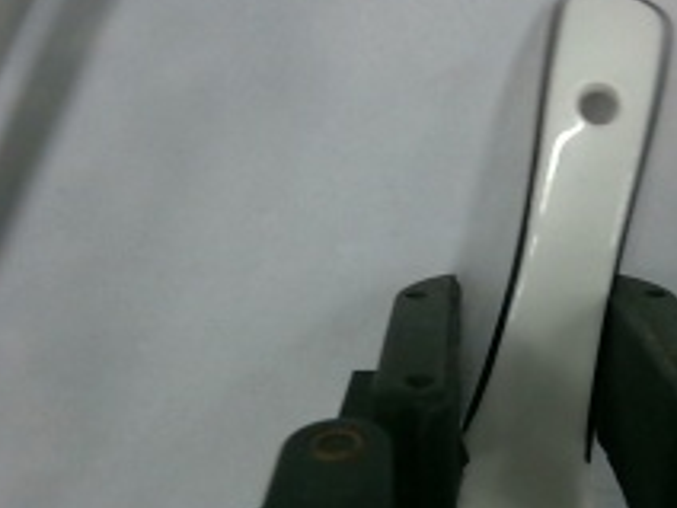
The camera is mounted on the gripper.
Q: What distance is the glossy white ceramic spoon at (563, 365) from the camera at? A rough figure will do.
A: 85 mm
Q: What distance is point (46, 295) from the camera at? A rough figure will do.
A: 121 mm
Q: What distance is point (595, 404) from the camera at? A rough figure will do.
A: 86 mm
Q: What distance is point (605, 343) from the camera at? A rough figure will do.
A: 86 mm
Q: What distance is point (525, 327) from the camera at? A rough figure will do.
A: 86 mm
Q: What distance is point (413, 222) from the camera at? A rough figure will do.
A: 110 mm
